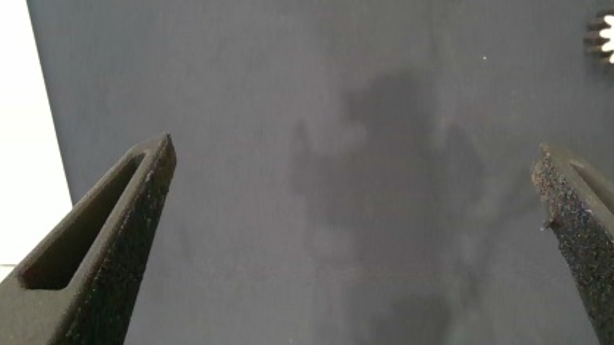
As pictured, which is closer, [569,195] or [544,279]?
[569,195]

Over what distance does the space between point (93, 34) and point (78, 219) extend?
30.0cm

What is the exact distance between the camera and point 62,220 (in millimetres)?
90

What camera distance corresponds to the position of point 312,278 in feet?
1.18

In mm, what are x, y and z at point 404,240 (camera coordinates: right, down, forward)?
(70, 48, 341)

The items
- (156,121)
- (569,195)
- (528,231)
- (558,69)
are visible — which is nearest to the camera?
(569,195)

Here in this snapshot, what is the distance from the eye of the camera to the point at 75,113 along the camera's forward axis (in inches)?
14.29

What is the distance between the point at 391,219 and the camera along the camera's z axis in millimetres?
339

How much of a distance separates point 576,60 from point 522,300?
0.17m

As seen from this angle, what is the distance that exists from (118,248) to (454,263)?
29.0 centimetres

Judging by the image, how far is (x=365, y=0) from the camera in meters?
0.31

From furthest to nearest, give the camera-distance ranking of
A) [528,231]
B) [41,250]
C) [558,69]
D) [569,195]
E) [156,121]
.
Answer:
[156,121] → [528,231] → [558,69] → [569,195] → [41,250]

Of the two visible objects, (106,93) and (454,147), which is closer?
(454,147)

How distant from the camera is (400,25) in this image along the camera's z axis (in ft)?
1.01

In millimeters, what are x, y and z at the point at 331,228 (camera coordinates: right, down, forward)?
(18, 41, 349)

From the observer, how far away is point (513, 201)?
1.053 ft

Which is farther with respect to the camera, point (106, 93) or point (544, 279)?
point (106, 93)

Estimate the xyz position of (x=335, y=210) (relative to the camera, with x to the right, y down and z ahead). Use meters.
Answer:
(0.021, 0.028, 0.345)

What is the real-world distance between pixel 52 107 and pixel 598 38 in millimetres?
379

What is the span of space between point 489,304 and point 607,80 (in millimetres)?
170

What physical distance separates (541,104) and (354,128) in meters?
0.12

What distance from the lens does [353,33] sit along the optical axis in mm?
316

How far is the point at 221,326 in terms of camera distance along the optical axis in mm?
382
